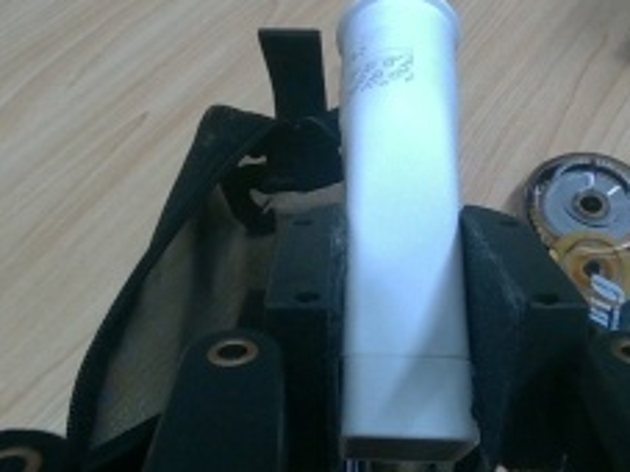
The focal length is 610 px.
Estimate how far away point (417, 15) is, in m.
0.140
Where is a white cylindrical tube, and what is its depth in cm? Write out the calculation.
Location: (395, 204)
Opposite edges: (349, 223), (457, 223)
Size in the image = 457 - 349 = 108 px
Physical size ≈ 1.9 cm
Distance = focal length * physical size / size in the image = 610 * 1.9 / 108 = 10.7 cm
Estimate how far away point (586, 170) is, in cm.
22.9
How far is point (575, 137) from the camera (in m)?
0.258
